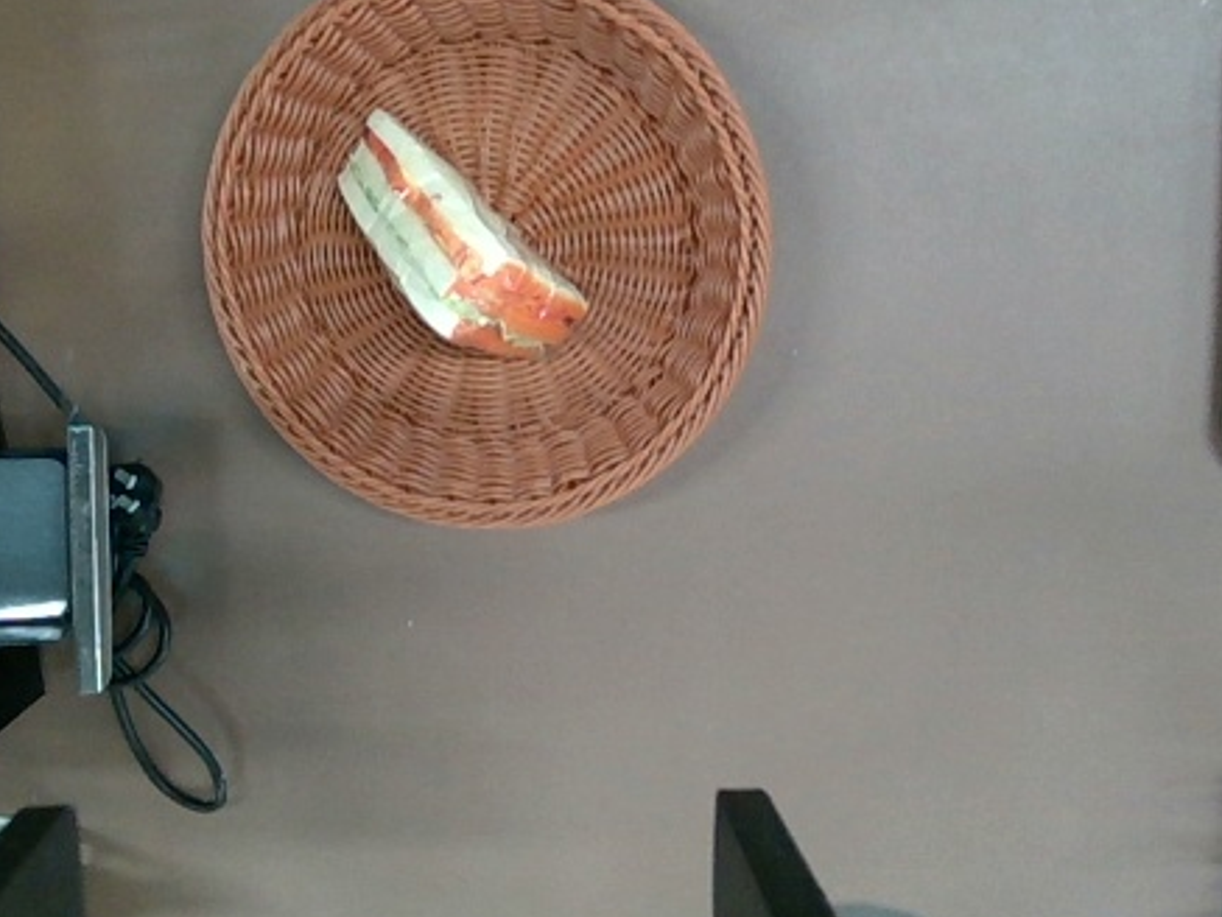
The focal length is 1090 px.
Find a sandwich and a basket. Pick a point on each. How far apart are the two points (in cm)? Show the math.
Sandwich: at (459, 244), depth ~ 50.8 cm
Basket: at (303, 364), depth ~ 60.4 cm
Difference in the image plane ~ 10.8 cm
Depth difference = 60.4 - 50.8 = 9.6 cm
Total distance = sqrt(difference in the image plane**2 + depth difference**2) = sqrt(10.8**2 + 9.6**2) = 14.4 cm
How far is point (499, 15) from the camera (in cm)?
55.9
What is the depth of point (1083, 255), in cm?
58.5
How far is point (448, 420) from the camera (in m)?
0.62
